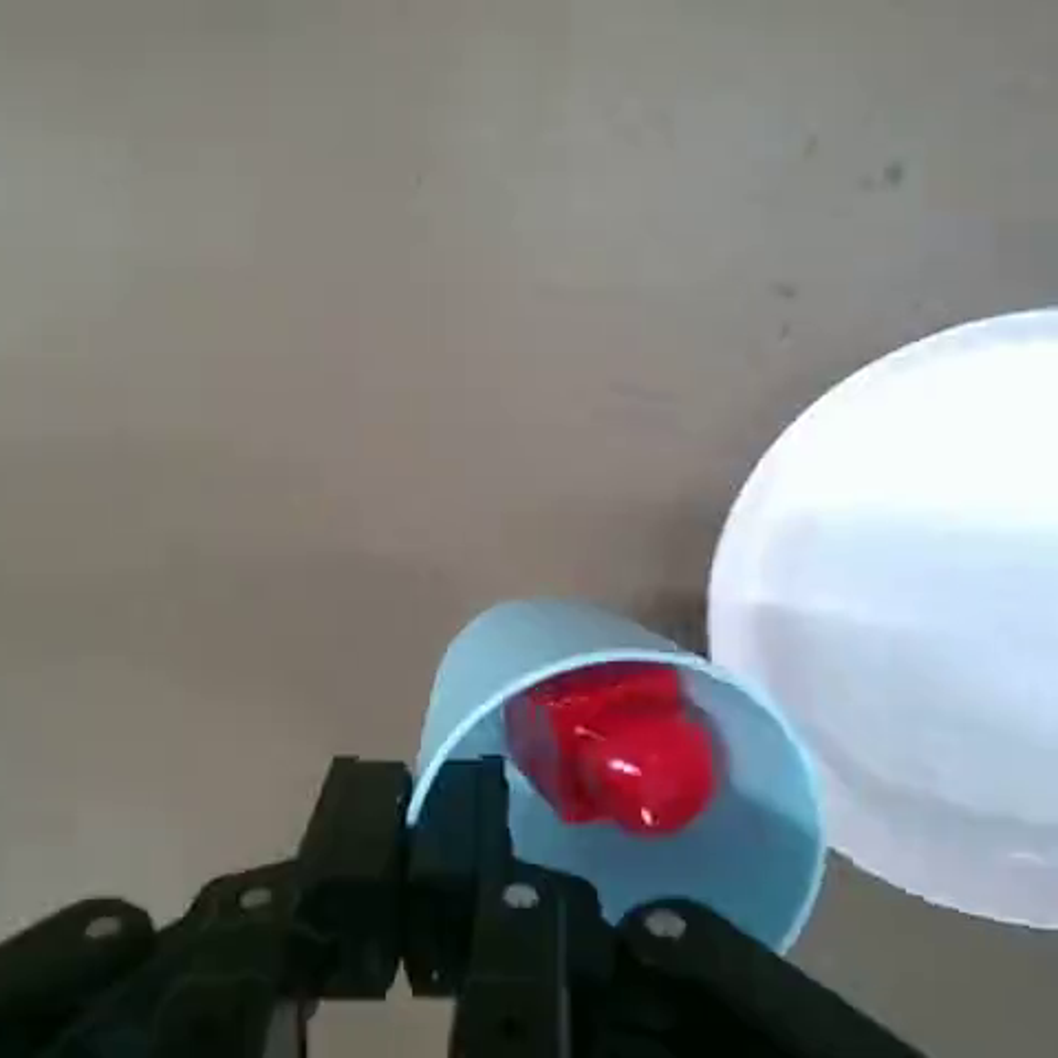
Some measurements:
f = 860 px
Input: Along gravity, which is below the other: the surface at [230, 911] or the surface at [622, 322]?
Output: the surface at [622, 322]
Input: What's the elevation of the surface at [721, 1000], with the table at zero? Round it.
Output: 21 centimeters
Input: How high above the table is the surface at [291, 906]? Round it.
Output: 22 centimeters
